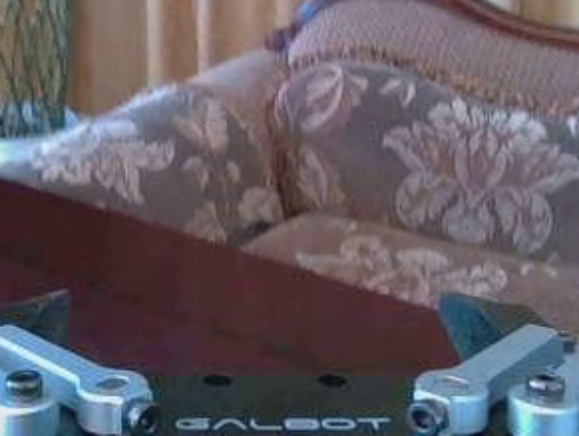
* **the surface at (122, 74) farther than the surface at (267, 120) by:** 116 centimeters
* **the surface at (351, 68) farther than the surface at (164, 190) by:** 18 centimeters
* **the surface at (353, 2) farther than the surface at (223, 156) by:** 25 centimeters
* **camera-to-surface at (480, 269) distance:** 125 centimeters
